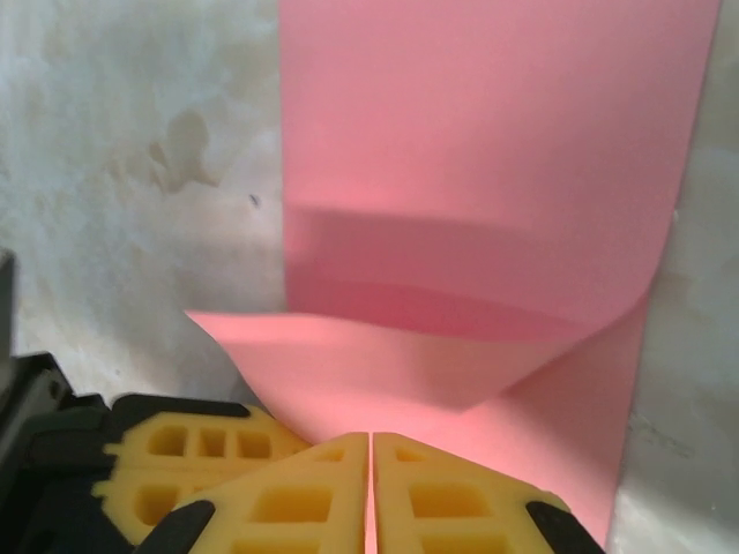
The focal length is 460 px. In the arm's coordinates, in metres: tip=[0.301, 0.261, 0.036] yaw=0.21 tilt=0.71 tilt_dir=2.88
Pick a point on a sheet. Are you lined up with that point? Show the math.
Sheet: at (462, 173)
Going straight down, the gripper lands at: (437, 408)
Gap right in the picture ≈ 0.006 m
Gap up in the picture ≈ 0.058 m
Picture right, in the arm's axes = (cos(yaw), sin(yaw)) = (cos(0.21), sin(0.21)) = (0.978, 0.208)
Picture up, in the arm's axes = (-sin(yaw), cos(yaw)) = (-0.208, 0.978)
Move = gap right · picture right + gap up · picture up = 0.006 · (0.978, 0.208) + 0.058 · (-0.208, 0.978) = (-0.006, 0.058) m
New position = tip + move = (0.301, 0.261) + (-0.006, 0.058) = (0.295, 0.319) m
Distance to move = √((-0.006)² + 0.058²) = 0.058 m
Lined up (within 0.02 m)? 0.058 ≥ 0.02, so no
